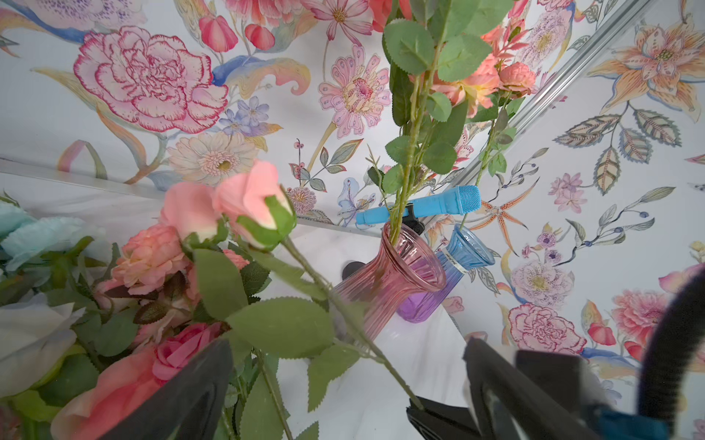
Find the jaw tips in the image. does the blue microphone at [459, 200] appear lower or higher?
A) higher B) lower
A
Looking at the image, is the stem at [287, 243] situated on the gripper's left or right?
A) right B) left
B
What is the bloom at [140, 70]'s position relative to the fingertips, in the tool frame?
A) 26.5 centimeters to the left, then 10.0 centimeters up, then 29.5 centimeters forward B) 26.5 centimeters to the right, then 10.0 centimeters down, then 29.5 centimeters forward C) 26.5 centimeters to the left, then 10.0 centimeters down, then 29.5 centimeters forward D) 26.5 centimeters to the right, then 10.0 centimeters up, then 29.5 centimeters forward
A
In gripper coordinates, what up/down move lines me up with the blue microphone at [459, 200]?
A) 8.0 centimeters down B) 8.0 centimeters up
A
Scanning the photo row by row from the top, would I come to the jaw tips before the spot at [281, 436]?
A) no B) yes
B
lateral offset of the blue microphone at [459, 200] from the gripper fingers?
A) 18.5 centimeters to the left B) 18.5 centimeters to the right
B
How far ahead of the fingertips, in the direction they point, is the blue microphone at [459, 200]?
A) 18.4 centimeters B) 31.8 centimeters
B
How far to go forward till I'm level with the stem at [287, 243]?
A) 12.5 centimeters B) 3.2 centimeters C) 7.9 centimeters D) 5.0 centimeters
C
